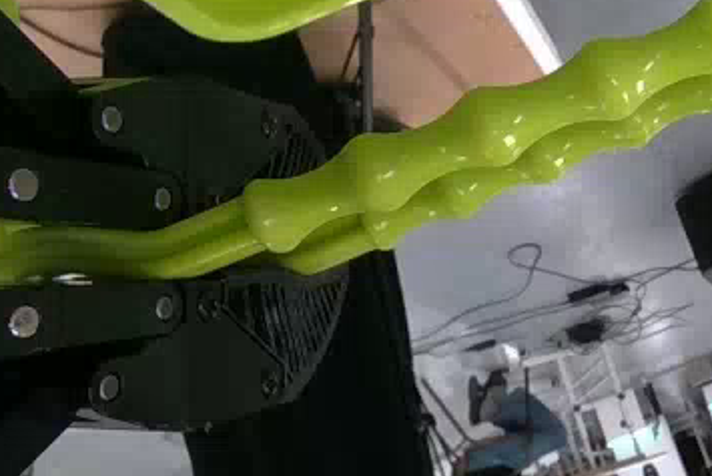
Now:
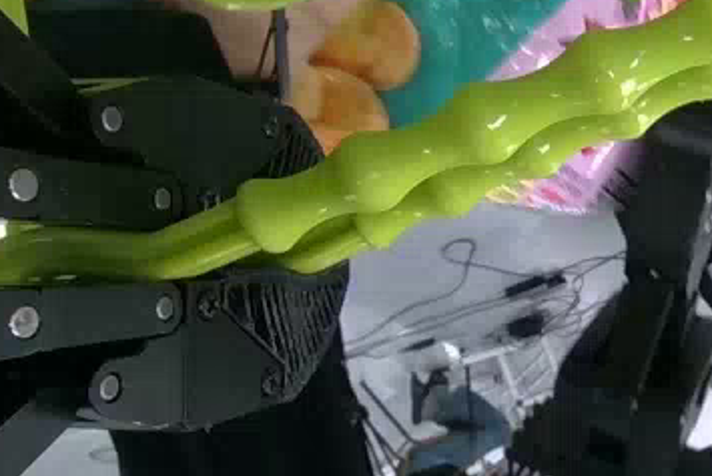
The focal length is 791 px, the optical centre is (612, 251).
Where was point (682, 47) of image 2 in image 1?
moved
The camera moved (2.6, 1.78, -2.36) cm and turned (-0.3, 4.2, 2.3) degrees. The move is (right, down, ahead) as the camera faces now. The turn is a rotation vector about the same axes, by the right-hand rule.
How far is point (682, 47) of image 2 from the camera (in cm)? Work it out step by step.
Match in image 1: it moved, so can't triangulate
Depth ≈ 13.1 cm
